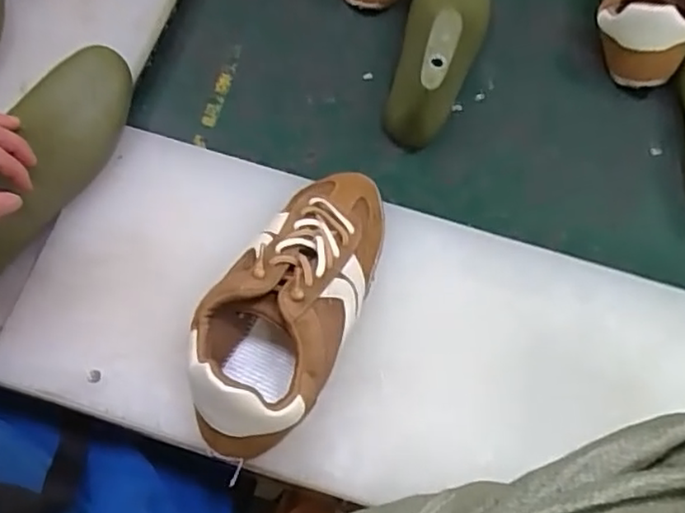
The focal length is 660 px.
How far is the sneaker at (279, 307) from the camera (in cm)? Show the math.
Opposite edges: (352, 172), (213, 452)
Actual size across the line of sight ≈ 23.1 cm
Apparent size = √((352 - 213)² + (452 - 172)²) = 313 px
Distance from the camera = focal length × actual size / apparent size = 660 × 23.1 / 313 = 48.7 cm
